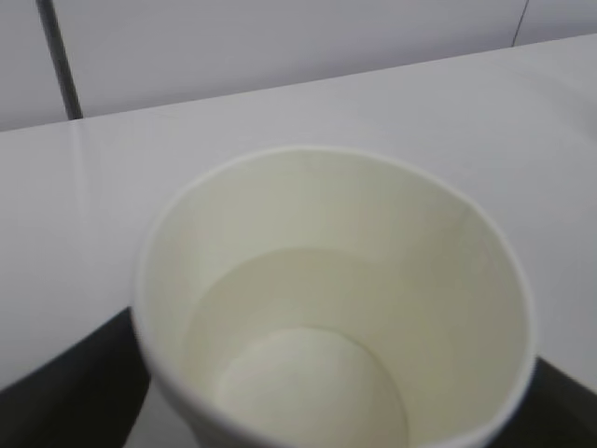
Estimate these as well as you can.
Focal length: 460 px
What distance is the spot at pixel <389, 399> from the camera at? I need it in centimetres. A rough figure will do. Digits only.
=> 15
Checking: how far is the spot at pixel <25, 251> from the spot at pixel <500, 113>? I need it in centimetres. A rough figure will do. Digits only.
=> 29
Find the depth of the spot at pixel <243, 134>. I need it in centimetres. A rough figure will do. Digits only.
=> 28
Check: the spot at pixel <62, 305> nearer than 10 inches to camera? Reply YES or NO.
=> YES
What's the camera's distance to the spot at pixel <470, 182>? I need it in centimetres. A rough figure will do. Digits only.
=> 25
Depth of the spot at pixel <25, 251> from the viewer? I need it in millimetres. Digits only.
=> 193
